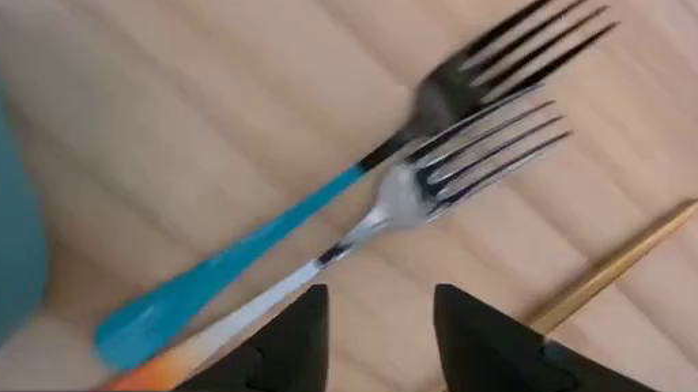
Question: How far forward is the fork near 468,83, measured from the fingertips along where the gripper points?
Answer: ~2.9in.

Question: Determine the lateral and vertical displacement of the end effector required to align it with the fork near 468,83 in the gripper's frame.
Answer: 1.4in to the right and 1.9in up.

